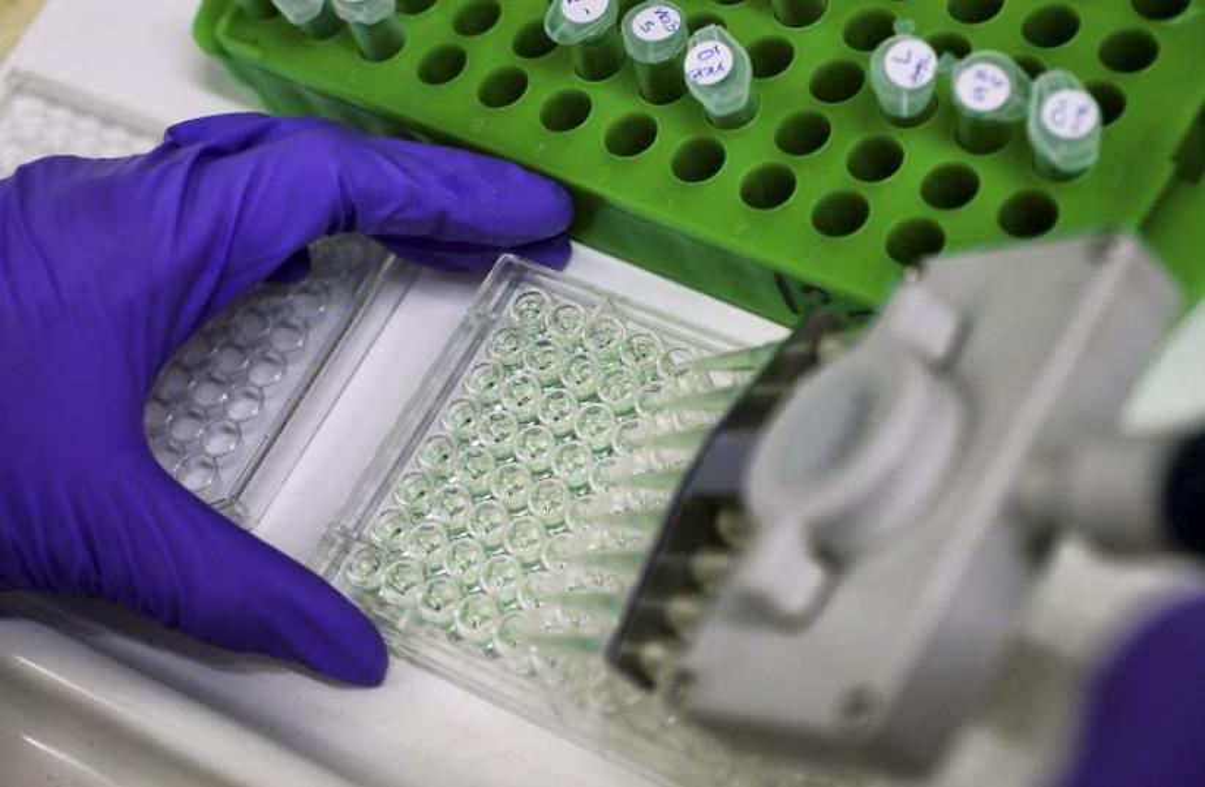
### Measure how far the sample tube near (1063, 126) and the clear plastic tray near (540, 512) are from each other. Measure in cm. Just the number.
13.0

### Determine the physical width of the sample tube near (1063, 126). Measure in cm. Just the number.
1.4

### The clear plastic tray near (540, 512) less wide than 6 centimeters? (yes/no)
No.

